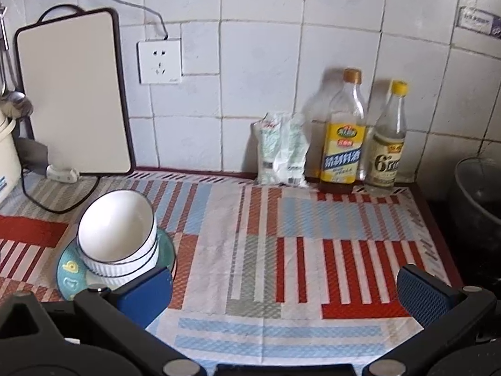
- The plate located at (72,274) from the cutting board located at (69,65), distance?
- around 0.424 metres
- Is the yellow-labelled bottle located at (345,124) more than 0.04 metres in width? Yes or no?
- yes
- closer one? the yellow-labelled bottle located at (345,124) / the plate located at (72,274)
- the plate
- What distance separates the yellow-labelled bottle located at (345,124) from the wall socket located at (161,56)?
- around 0.380 metres
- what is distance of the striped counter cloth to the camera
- around 0.548 metres
